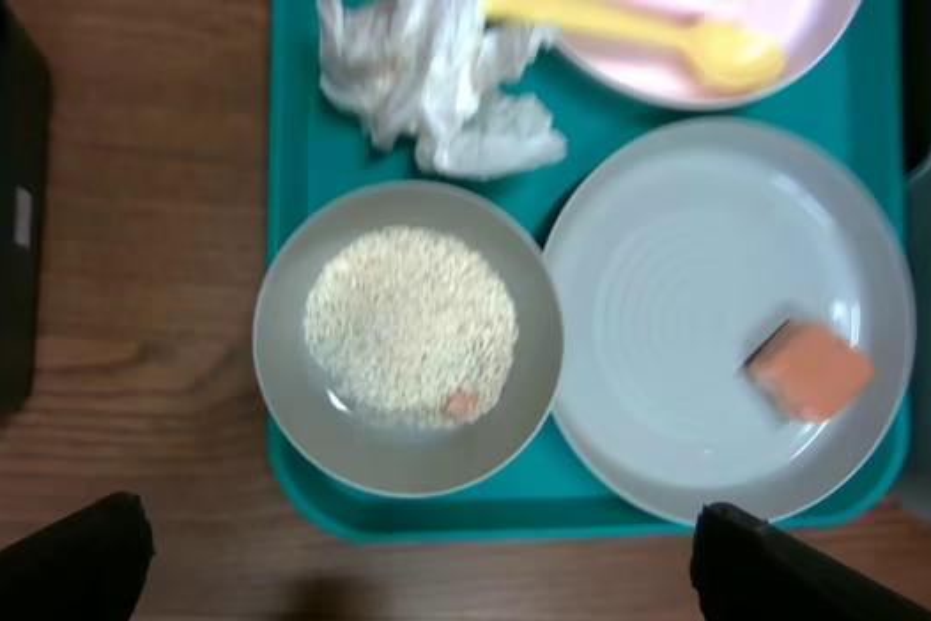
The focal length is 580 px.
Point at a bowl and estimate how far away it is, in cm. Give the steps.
Position in the image: (395, 460)
Edge pixels: (407, 181), (407, 496)
Span in the image = 496 - 181 = 315 px
Physical span: about 12.2 cm
Depth = focal length * physical span / span in the image = 580 * 12.2 / 315 = 22.5 cm
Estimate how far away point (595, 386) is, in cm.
26.6
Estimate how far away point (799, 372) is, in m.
0.26
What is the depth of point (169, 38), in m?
0.26
